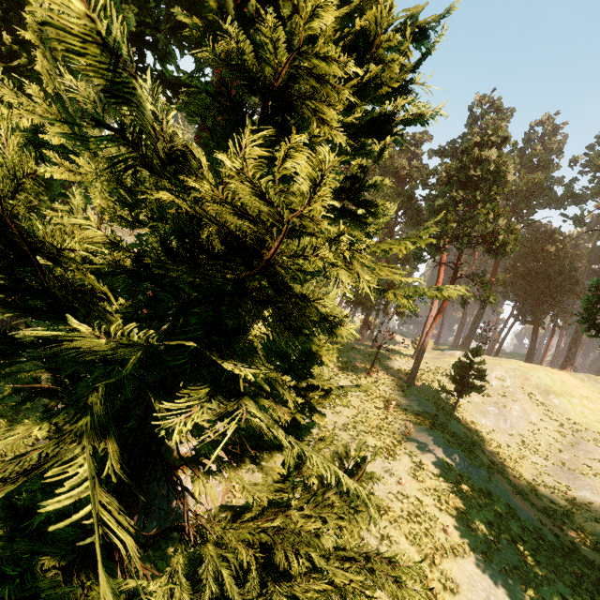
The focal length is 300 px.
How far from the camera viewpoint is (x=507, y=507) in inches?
597

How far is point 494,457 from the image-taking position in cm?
2247

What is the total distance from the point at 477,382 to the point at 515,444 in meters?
7.17

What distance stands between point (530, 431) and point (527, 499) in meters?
10.8

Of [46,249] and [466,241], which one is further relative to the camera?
[466,241]

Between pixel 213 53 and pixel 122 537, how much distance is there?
8.58 ft

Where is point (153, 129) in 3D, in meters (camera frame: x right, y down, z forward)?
(-0.89, -1.03, 1.82)

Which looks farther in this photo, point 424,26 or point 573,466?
point 573,466

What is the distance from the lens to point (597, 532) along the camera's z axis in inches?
706

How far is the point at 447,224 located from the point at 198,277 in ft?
88.1

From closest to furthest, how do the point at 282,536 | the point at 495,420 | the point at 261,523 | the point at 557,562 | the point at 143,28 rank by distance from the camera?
the point at 282,536, the point at 261,523, the point at 557,562, the point at 143,28, the point at 495,420

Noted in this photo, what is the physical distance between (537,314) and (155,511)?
54410 millimetres

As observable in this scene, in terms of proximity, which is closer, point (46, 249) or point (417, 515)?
point (46, 249)

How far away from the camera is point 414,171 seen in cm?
4634

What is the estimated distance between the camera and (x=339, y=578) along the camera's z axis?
4355 millimetres

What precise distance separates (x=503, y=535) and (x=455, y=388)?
461 inches

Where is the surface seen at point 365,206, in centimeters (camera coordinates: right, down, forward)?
(60, -86, 277)

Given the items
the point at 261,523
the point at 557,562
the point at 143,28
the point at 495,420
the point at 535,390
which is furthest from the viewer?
the point at 535,390

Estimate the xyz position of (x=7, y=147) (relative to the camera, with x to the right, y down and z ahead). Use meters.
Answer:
(-1.78, -0.93, 1.83)

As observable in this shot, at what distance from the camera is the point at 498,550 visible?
41.0 feet

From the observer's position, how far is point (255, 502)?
500cm

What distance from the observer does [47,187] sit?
10906 mm

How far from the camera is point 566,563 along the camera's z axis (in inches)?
535
